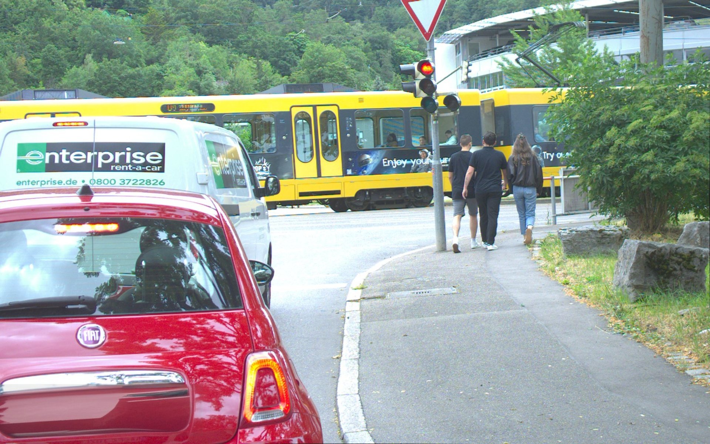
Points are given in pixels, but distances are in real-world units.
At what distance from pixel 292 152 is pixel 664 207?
59.0 ft

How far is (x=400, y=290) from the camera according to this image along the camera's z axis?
14.2 metres

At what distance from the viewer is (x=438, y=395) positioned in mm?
8189

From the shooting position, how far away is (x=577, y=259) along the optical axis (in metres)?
15.6

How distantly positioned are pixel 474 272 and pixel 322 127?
73.9 ft

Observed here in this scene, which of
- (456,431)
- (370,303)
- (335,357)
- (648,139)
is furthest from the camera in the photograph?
(648,139)

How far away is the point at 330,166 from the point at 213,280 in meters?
31.2

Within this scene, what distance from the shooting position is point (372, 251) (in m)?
21.4

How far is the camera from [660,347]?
951cm

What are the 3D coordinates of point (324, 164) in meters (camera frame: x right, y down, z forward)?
(-0.80, -1.49, 35.73)

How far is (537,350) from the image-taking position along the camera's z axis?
970 centimetres

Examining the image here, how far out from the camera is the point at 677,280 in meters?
11.1

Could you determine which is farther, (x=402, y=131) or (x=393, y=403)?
(x=402, y=131)

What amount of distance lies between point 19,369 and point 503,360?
18.5 ft

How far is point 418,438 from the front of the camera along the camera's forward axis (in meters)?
7.03

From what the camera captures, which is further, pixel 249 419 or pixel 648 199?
pixel 648 199

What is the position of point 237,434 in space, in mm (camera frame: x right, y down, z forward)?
(-377, 706, 4163)

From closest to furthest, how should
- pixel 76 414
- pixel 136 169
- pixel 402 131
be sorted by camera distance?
pixel 76 414 < pixel 136 169 < pixel 402 131

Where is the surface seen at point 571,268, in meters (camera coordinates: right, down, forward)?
(2.59, 0.59, 15.02)

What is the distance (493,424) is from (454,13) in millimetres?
12865

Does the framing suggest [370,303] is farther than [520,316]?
Yes

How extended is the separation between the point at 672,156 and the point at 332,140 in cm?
1889

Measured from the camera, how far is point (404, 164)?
120 feet
